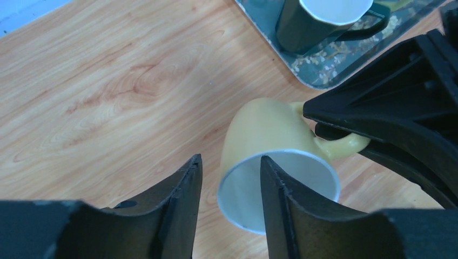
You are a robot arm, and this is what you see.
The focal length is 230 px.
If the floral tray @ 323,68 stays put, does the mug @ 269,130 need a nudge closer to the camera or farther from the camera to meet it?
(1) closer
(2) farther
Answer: 2
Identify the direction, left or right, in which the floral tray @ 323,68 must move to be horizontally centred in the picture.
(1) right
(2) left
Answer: 2
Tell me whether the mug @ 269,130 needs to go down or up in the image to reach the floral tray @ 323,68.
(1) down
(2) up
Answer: 2
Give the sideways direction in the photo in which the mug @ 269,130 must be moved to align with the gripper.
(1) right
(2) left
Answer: 2
